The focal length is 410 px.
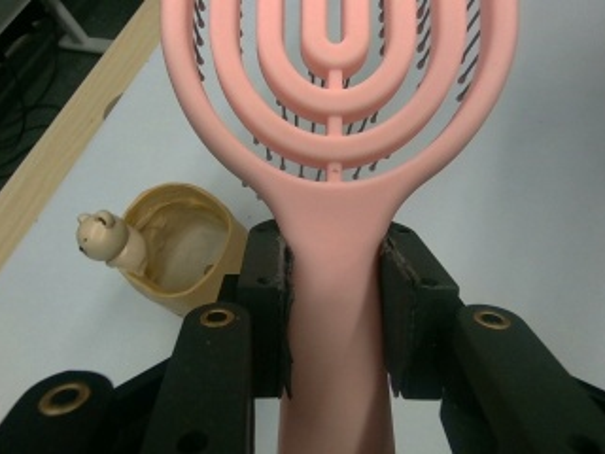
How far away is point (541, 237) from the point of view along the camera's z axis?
26.3 centimetres

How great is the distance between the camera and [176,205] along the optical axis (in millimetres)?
259

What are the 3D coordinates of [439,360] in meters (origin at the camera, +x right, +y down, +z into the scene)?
(0.022, 0.021, 0.065)

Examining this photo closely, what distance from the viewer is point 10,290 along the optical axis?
13.19 inches

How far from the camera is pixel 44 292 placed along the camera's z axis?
32.6 centimetres

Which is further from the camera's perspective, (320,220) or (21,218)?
(21,218)

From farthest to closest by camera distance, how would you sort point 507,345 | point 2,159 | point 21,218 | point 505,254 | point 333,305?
point 2,159 > point 21,218 > point 505,254 > point 333,305 > point 507,345

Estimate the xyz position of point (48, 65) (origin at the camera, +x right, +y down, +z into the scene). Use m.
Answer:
(-1.068, -0.680, 1.688)

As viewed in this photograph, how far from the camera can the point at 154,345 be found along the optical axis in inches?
11.22

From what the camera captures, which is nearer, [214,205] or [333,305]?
[333,305]

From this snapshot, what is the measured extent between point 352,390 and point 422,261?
0.026 meters

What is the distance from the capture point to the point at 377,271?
0.264ft

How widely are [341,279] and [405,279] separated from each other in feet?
0.047

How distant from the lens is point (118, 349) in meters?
0.290

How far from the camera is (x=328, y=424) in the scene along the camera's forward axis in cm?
7.4

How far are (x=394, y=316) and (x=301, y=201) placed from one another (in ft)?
0.089

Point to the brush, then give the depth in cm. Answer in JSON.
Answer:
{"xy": [333, 263], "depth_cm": 7.8}

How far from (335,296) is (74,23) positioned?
6.496 feet
